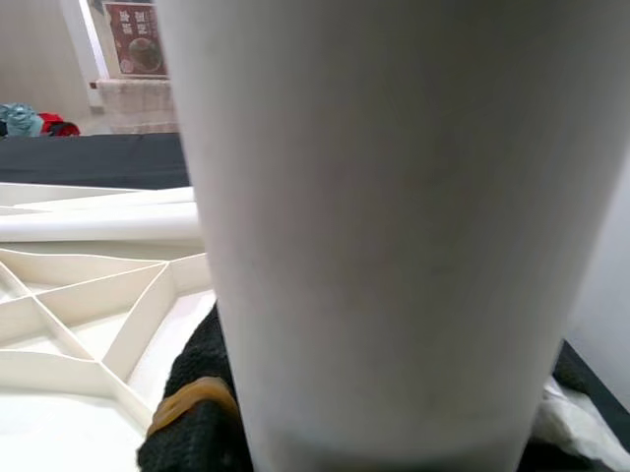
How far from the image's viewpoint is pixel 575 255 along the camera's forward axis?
48 mm

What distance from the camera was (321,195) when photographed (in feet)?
0.138

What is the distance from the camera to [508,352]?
0.052 metres

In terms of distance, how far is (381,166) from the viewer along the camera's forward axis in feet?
0.129

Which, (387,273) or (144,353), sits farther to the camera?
(144,353)

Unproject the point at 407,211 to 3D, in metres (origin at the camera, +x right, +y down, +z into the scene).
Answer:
(0.010, -0.002, 0.041)

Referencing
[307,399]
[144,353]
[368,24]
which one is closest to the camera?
[368,24]

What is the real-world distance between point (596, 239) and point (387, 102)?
0.035 metres

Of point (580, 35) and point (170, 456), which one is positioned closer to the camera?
point (580, 35)

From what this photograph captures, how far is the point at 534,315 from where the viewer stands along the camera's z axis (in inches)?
1.98

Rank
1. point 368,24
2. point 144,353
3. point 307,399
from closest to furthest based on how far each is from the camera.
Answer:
point 368,24
point 307,399
point 144,353

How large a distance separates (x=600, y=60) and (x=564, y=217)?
0.016 meters

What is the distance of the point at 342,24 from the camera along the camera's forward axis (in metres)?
0.035

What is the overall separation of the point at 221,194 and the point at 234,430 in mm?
40

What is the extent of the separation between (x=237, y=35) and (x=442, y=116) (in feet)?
0.070

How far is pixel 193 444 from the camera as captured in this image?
61 millimetres

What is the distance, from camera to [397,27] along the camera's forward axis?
0.115ft

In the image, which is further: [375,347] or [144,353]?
[144,353]

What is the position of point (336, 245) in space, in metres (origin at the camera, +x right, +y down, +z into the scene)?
(0.003, 0.001, 0.044)

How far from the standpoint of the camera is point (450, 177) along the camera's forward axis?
39 mm

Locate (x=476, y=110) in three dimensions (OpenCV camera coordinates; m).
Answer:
(0.015, -0.011, 0.037)

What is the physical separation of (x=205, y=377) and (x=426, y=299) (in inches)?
1.60
